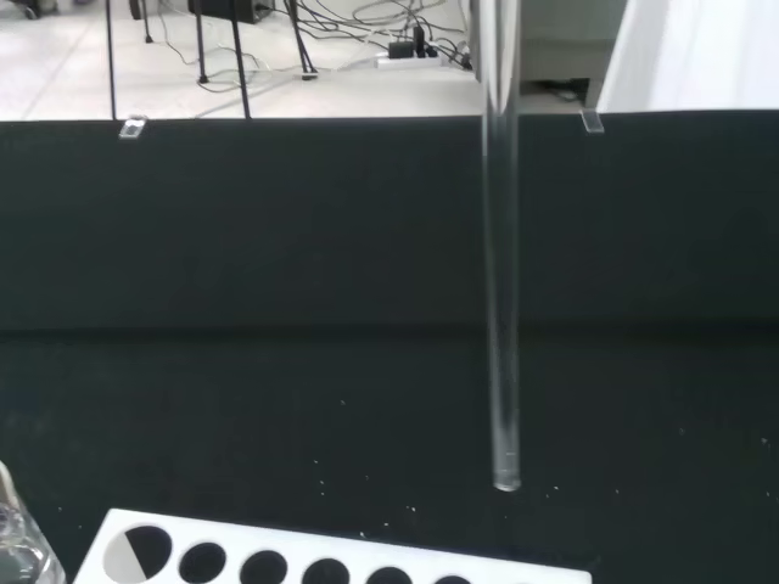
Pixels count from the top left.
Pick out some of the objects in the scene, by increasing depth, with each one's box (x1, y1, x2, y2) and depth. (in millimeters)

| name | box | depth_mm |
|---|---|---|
| white power strip | [74, 510, 592, 584] | 350 |
| white power strip | [376, 52, 445, 71] | 2536 |

